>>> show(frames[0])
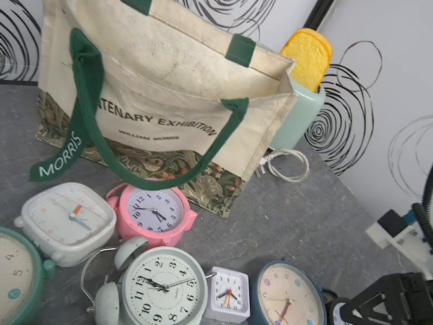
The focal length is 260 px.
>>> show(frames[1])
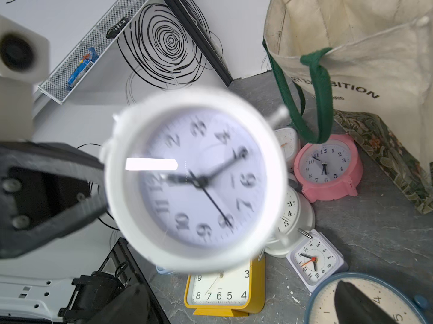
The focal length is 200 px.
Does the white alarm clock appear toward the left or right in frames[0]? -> left
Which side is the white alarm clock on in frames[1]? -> right
